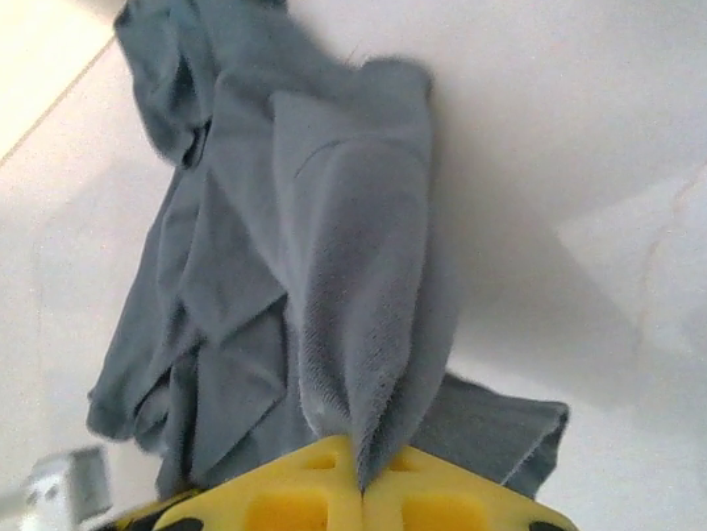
Q1. How far away does point (697, 115) sit from the point where this was shot?
A1. 25.8 cm.

Q2. Distance from camera: which is greater, point (594, 410) or point (158, 30)?
A2. Point (158, 30).

Q3. What is the distance between the camera and point (611, 426)?
A3. 26.4 cm.

Q4. Need to know if point (314, 481) is further from the camera than point (543, 96).
A4. No.

Q5. Determine whether point (685, 302) is located at a distance greater than 10 cm from the camera.
A5. Yes.

Q6. How long would a straight line from point (543, 96) to point (611, 426) be?
A6. 18.8 cm.

Q7. Taking depth into account, what's the distance between point (158, 30) and point (594, 410)?
A7. 46.6 cm.

